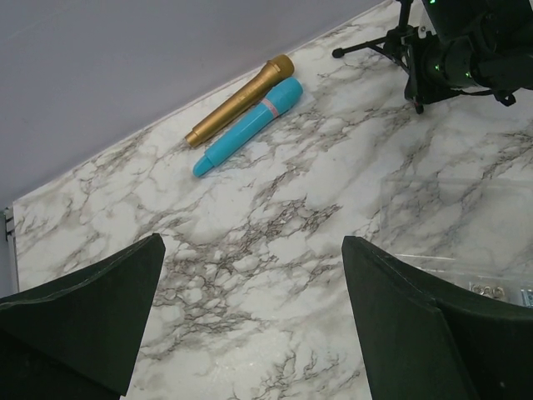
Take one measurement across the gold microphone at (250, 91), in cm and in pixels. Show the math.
Actual size: about 23.0 cm
Edge pixels: (188, 141), (290, 60)
Size in the image = sqrt((290 - 188)^2 + (141 - 60)^2) = 130 px
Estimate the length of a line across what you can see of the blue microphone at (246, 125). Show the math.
Actual size: about 23.2 cm
Edge pixels: (193, 168), (300, 83)
Size in the image = sqrt((300 - 193)^2 + (168 - 83)^2) = 137 px
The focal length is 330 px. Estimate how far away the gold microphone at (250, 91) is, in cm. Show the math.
Distance = focal length * actual size / size in the image = 330 * 23.0 / 130 = 58.4 cm
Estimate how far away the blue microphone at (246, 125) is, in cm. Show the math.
Distance = focal length * actual size / size in the image = 330 * 23.2 / 137 = 55.9 cm
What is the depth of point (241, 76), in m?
0.639
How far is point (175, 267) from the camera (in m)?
0.513
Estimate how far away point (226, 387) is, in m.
0.431
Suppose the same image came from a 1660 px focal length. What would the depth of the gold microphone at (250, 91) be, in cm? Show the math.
Distance = focal length * actual size / size in the image = 1660 * 23.0 / 130 = 293.7 cm
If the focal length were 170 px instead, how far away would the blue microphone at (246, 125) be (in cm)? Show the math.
Distance = focal length * actual size / size in the image = 170 * 23.2 / 137 = 28.8 cm
